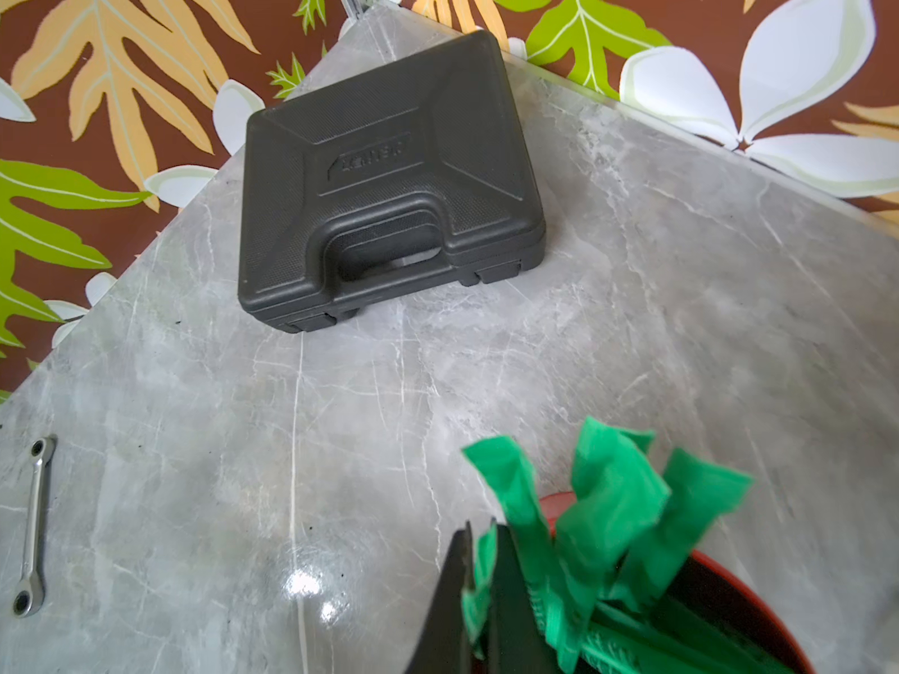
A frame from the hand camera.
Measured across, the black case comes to 22.4 cm.
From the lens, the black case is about 28.1 cm away.
